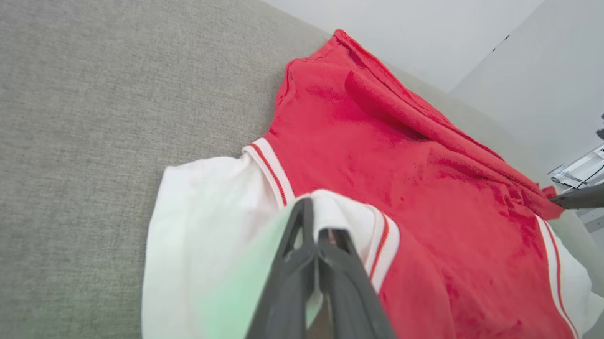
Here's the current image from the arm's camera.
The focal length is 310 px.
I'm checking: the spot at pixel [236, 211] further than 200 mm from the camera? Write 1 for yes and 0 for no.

0

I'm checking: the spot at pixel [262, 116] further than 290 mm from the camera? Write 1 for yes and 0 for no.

0

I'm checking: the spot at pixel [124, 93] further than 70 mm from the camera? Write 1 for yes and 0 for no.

1

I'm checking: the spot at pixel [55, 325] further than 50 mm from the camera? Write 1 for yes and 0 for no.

1

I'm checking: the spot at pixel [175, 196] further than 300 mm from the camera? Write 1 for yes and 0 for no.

0

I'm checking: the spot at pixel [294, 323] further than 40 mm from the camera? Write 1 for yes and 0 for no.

1

